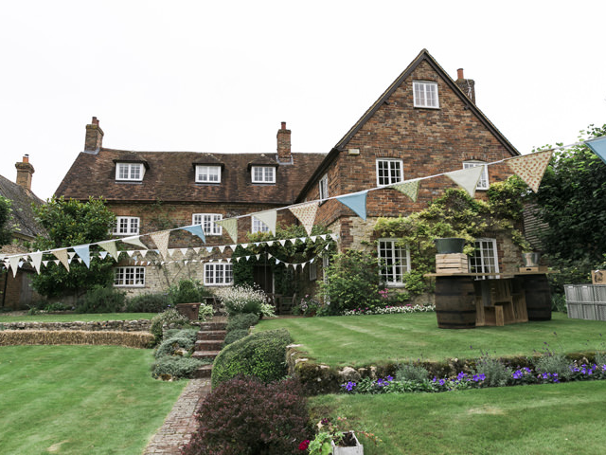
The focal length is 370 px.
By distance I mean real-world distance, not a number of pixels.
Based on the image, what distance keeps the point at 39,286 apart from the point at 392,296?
15936 millimetres

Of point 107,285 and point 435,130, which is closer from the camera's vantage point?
point 435,130

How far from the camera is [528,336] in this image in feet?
18.8

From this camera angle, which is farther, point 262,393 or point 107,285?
point 107,285

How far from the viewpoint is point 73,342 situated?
37.8 feet

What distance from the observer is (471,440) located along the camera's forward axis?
2.85m

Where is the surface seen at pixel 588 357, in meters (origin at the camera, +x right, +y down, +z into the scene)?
(3.35, 1.53, 4.40)

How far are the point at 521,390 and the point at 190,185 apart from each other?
751 inches

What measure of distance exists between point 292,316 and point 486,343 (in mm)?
9733

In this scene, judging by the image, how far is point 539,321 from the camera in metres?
7.57

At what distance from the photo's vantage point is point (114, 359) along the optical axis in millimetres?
9427

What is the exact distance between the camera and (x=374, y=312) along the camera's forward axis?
11.7 metres

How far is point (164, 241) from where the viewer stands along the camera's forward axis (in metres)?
8.31

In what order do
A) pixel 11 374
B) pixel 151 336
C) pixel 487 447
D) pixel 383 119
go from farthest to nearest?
1. pixel 383 119
2. pixel 151 336
3. pixel 11 374
4. pixel 487 447

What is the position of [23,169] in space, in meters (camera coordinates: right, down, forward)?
(-20.07, -4.18, 26.49)

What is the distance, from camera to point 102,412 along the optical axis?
5.56 metres

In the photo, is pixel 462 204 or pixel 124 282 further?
pixel 124 282

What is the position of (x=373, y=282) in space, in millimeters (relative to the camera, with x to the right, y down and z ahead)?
(2312, 1817, 12252)

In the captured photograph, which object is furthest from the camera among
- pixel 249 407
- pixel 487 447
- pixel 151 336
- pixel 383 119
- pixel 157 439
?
pixel 383 119

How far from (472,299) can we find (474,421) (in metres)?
3.98

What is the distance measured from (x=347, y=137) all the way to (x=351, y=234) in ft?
10.9

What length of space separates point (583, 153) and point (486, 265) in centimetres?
490

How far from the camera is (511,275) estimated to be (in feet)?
23.3
